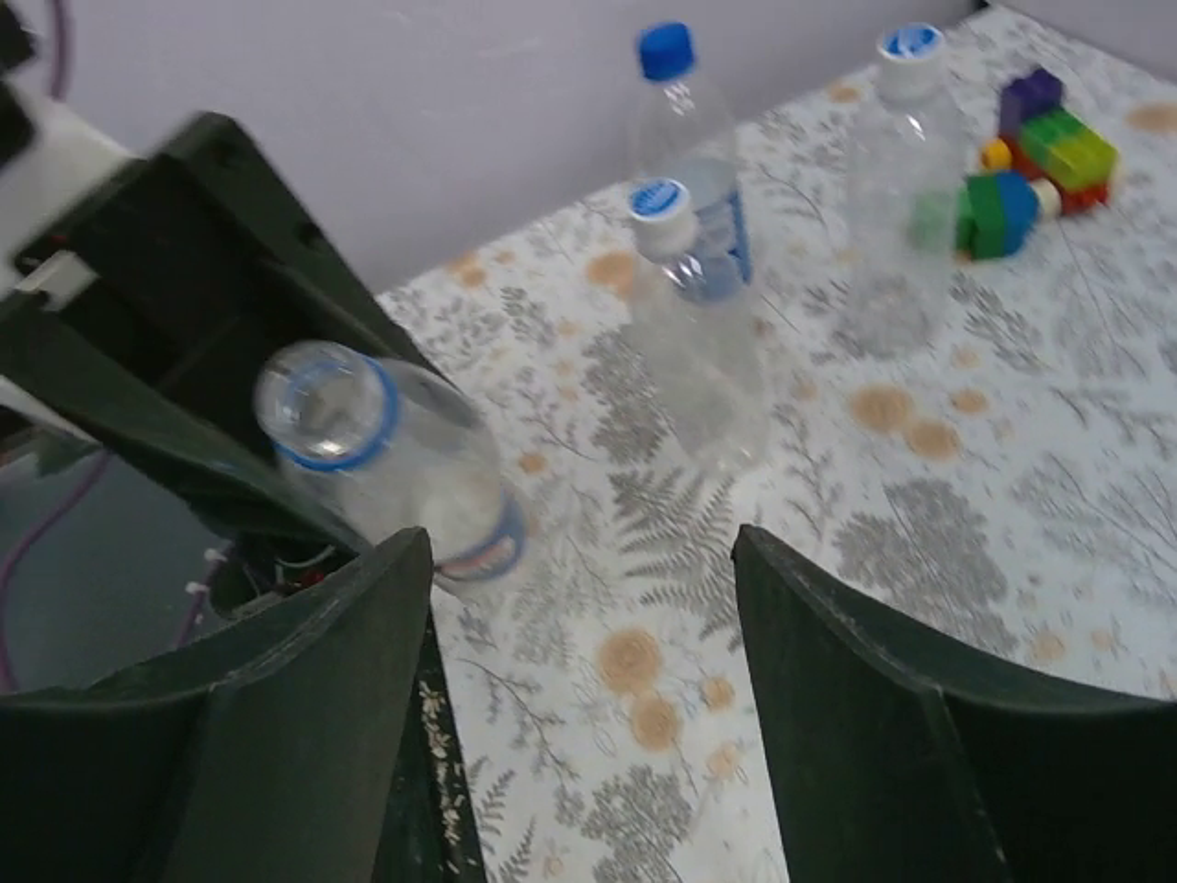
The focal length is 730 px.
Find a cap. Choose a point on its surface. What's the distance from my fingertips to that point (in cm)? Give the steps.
Where the fingertips would meet: pixel (582, 542), depth ~ 14.9 cm
Cap: pixel (664, 45), depth ~ 37.8 cm
Forward = object depth - fingertip depth = 37.8 - 14.9 = 22.9 cm
Right of the fingertips ~ 4.1 cm
Down from the fingertips ~ -23.2 cm
Distance = sqrt(forward**2 + right**2 + down**2) = sqrt(22.9**2 + 4.1**2 + (-23.2)**2) = 32.9 cm
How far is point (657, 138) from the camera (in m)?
0.414
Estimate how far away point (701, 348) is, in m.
0.390
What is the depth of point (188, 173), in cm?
21.3
